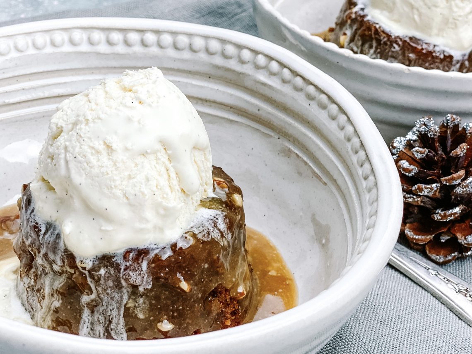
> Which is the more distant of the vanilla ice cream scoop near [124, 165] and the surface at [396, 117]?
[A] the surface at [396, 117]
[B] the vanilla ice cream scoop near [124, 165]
A
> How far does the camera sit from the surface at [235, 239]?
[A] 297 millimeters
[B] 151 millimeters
A
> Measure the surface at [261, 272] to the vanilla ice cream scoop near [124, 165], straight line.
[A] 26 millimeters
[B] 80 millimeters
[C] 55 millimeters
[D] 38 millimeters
B
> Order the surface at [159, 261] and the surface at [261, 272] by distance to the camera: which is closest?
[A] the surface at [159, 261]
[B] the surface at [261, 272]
A
